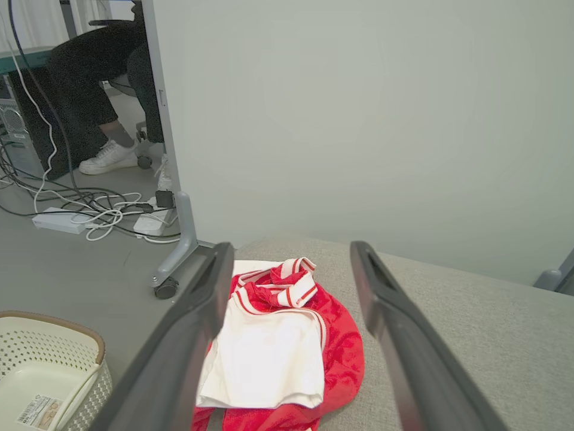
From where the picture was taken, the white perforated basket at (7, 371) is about 611 mm away.
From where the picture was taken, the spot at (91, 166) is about 1478 mm away.
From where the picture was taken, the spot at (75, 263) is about 952 mm away.
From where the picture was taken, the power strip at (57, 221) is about 1110 mm away.
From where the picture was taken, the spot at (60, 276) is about 906 mm away.
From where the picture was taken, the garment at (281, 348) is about 250 mm away.
